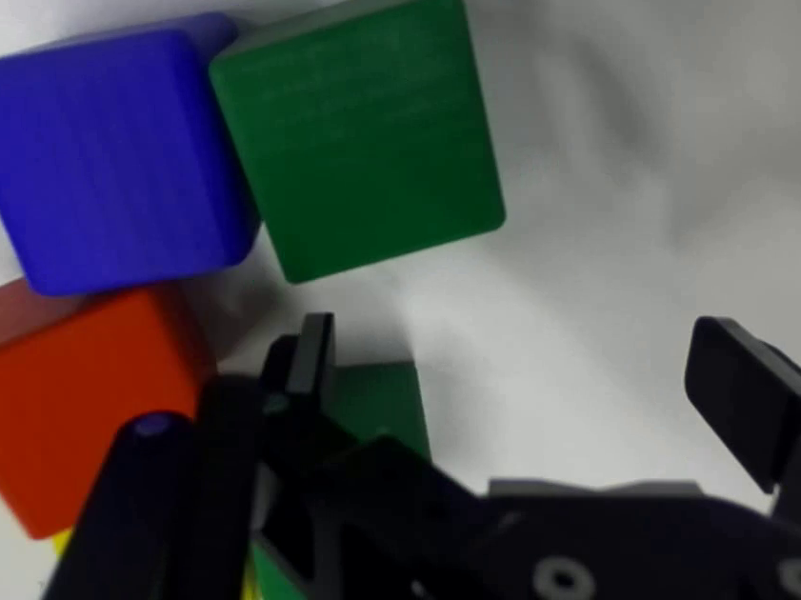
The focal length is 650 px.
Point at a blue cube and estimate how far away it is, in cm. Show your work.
Location: (101, 163)
Edge pixels: (87, 37), (134, 285)
Size in the image = √((134 − 87)² + (285 − 37)²) = 252 px
True size ≈ 5.1 cm
Distance from the camera = focal length × true size / size in the image = 650 × 5.1 / 252 = 13.2 cm
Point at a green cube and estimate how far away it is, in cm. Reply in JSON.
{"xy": [391, 405], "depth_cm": 19.3}
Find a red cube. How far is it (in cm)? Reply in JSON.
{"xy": [69, 410], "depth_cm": 15.6}
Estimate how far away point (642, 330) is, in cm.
21.3
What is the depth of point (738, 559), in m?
0.074
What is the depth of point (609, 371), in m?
0.219
